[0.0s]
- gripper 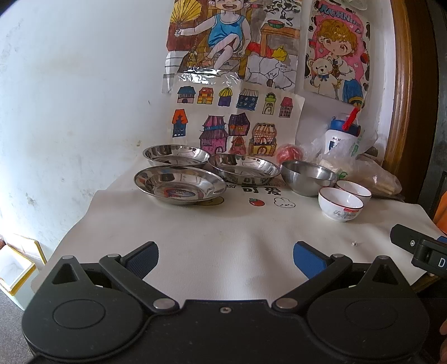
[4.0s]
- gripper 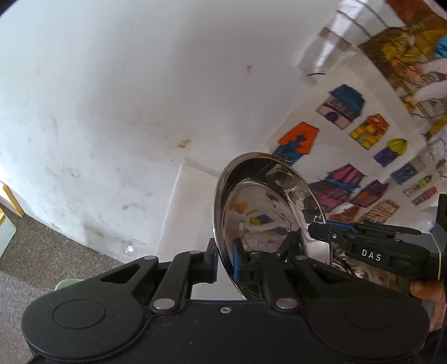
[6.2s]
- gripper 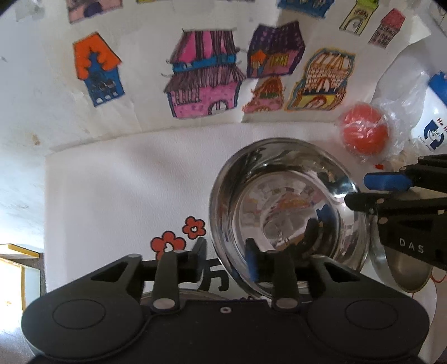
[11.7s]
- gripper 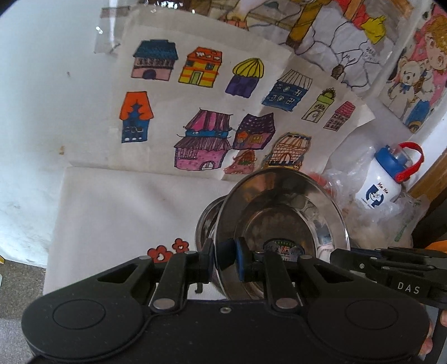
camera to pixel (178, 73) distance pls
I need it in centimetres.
19.9 centimeters.
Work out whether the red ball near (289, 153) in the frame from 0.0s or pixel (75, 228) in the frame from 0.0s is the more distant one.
The red ball near (289, 153) in the frame from 0.0s.
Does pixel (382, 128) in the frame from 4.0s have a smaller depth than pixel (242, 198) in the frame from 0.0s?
Yes.
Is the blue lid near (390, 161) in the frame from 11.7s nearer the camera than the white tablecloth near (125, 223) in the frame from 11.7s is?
No.
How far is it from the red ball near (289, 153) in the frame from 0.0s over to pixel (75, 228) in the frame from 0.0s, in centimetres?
50.0 centimeters.
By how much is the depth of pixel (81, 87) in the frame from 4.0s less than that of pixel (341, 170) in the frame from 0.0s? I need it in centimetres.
22.6 centimeters.
